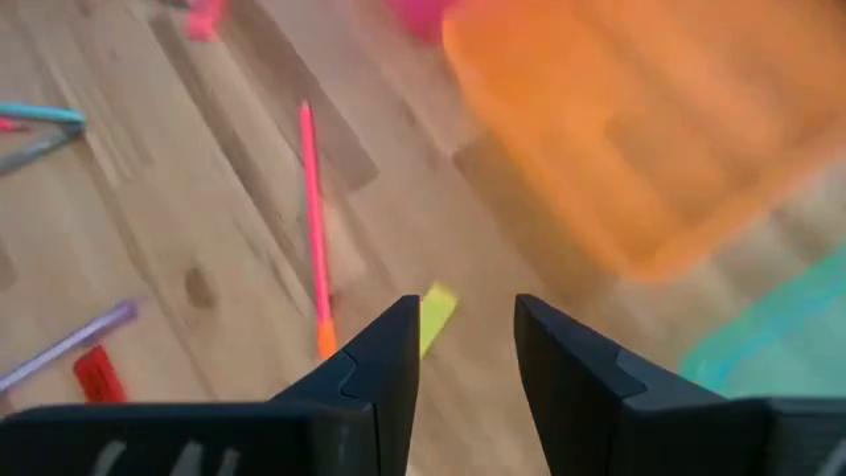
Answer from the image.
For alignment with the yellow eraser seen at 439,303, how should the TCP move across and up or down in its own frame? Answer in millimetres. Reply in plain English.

The sideways and vertical offset from the gripper's axis to the yellow eraser seen at 439,303 is 6 mm to the left and 81 mm down.

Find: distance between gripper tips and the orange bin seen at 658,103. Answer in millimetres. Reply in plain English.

The distance separating the orange bin seen at 658,103 from the fingertips is 249 mm.

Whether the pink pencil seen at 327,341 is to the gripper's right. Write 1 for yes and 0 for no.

0

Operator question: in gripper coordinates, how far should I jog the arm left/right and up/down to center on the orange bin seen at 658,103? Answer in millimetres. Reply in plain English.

To center the orange bin seen at 658,103 on the tool axis, the gripper moves 140 mm to the right and 41 mm up.

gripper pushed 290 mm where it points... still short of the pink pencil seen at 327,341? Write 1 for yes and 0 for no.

0

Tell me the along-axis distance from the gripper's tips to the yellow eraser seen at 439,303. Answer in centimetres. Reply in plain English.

Only counting the approach direction, the yellow eraser seen at 439,303 is forward of the fingertip plane by 15.0 cm.

